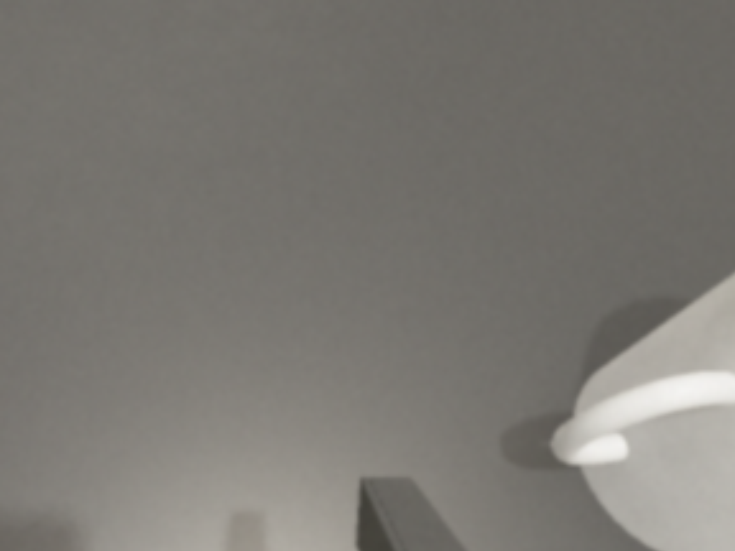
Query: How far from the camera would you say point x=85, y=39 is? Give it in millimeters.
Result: Point x=85, y=39 sits 380mm from the camera.
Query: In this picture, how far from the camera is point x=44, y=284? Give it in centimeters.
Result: The camera sees point x=44, y=284 at a depth of 30.3cm.
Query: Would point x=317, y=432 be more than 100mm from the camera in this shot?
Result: yes
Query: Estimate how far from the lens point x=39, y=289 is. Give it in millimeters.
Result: The depth of point x=39, y=289 is 302mm.
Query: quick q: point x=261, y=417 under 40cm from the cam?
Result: yes
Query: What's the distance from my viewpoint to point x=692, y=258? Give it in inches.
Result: From the lens, point x=692, y=258 is about 16.0in away.
